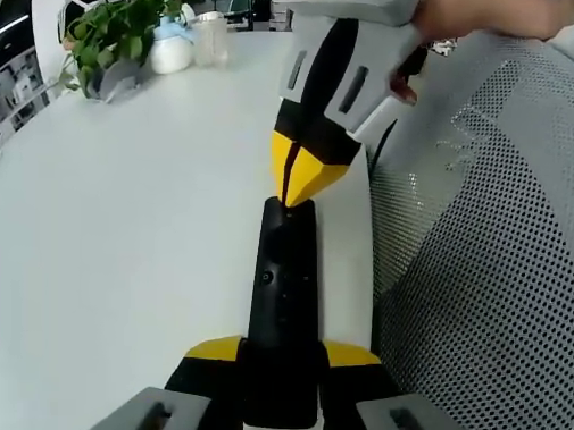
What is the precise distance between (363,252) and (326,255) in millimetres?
28

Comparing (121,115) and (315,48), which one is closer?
(315,48)

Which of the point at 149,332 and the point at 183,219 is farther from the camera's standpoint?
the point at 183,219

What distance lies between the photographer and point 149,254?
0.16 m

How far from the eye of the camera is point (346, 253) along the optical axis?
0.17 m

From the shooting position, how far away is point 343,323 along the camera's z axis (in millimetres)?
132

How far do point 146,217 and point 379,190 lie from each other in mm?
211

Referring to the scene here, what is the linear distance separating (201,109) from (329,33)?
0.26 m

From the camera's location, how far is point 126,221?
17.6cm

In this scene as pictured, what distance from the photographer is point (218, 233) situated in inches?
6.87

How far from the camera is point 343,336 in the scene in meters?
0.13

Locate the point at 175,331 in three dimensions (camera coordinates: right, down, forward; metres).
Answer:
(-0.069, 0.072, 0.124)

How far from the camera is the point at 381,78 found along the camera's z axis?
3.70 inches

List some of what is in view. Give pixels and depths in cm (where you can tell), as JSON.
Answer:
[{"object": "clear cup", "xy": [210, 40]}, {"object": "potted plant", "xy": [110, 33]}, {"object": "mesh chair", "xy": [510, 269]}, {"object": "long black remote control", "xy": [281, 293], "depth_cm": 13.5}]

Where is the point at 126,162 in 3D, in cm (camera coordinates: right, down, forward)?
(-18.6, -6.2, 22.9)

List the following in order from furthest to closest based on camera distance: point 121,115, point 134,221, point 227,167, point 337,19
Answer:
point 121,115
point 227,167
point 134,221
point 337,19

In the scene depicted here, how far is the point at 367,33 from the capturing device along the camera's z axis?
8.8 centimetres

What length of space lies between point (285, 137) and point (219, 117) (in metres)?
0.18
